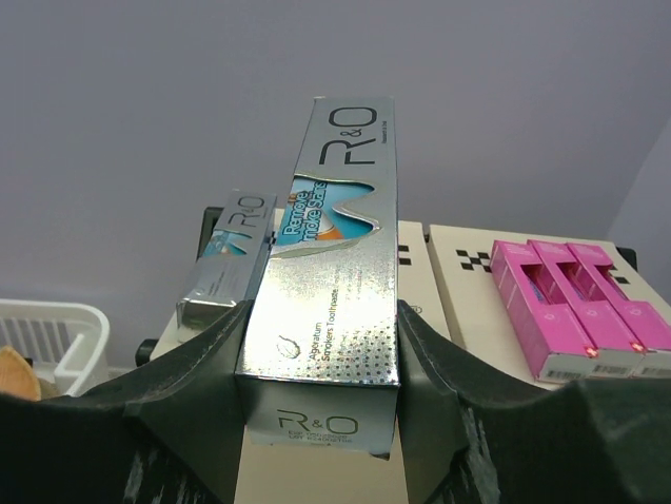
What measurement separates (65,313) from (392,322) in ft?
2.514

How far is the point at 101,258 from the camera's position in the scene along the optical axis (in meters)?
0.670

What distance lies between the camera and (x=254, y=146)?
562mm

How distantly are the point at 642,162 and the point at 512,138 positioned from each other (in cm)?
18.6

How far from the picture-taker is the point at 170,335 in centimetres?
31.0

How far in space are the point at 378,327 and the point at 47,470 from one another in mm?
88

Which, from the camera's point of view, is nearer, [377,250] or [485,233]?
[377,250]

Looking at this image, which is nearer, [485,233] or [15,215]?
[485,233]

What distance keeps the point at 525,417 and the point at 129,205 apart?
667 mm

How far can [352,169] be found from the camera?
182 mm

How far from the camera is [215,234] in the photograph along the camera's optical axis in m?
0.362

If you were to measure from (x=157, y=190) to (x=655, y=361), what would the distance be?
607 millimetres

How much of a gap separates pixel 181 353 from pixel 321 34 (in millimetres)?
477

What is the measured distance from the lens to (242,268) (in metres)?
0.324

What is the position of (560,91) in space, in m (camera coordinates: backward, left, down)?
(-0.513, -0.283, -0.202)

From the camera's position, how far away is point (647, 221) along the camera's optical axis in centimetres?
54.3

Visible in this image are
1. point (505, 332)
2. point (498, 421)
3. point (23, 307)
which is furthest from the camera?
point (23, 307)

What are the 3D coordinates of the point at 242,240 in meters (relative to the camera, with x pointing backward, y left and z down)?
(-0.357, 0.080, -0.009)

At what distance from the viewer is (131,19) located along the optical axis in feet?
1.574

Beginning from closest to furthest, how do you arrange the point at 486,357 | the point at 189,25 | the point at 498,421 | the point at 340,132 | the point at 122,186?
the point at 498,421 < the point at 340,132 < the point at 486,357 < the point at 189,25 < the point at 122,186

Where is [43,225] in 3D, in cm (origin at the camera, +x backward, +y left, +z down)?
(-64.1, 45.5, -4.2)

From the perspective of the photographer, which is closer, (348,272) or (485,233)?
(348,272)

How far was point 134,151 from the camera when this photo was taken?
572 mm
